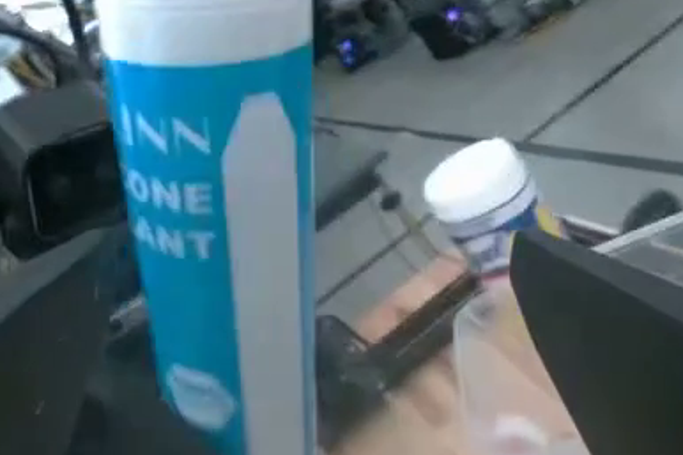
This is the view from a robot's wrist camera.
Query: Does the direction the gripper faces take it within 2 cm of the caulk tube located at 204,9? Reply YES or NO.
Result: NO
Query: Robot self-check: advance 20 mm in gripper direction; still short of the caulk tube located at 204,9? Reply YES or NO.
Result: NO
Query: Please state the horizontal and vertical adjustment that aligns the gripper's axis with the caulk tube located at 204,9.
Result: left 2.1 cm, up 4.4 cm
